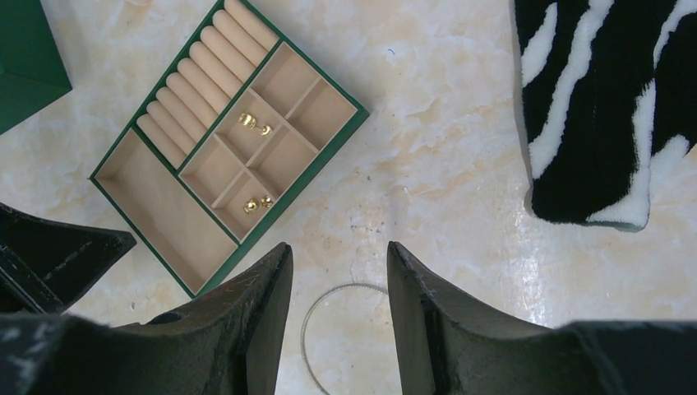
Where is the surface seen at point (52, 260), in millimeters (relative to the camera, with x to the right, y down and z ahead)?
(-195, 40, 231)

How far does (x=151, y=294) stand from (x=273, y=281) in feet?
0.969

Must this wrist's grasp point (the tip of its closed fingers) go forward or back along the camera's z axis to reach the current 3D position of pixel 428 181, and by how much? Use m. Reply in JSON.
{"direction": "forward", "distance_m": 0.124}

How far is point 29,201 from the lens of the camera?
374 millimetres

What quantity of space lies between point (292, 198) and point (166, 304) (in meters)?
0.166

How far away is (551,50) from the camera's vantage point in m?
0.232

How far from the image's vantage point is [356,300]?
0.290m

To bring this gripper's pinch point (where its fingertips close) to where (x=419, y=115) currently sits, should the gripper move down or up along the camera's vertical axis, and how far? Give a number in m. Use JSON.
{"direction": "up", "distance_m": 0.085}

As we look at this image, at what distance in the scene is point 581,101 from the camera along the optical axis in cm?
22.0

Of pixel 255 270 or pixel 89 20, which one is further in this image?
pixel 89 20

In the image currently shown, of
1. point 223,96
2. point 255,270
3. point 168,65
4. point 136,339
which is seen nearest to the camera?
point 136,339

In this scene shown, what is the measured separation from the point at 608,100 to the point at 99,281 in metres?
0.454

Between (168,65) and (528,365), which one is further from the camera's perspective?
(168,65)

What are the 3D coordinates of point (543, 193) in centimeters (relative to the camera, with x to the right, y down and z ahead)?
(13.2, -0.4, 23.9)

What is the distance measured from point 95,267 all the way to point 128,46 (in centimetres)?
21.4

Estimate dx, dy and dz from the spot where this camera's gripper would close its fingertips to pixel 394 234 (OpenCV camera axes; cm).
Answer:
(4.0, 0.7, 13.2)

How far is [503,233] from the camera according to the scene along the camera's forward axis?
261 millimetres

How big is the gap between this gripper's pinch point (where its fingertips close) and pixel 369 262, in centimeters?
14.2

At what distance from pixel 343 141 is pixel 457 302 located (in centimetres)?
21.4

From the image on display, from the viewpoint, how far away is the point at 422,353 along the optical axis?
8.4cm

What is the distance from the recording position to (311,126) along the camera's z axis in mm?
295

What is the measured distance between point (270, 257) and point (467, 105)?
8.07 inches

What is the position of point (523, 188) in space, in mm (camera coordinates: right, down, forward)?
(127, -9, 257)

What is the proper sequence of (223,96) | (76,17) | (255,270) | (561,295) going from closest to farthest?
(255,270)
(561,295)
(223,96)
(76,17)

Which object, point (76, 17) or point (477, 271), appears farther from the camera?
point (76, 17)

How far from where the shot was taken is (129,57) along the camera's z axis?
33.7 cm

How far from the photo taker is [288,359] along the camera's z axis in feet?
1.006
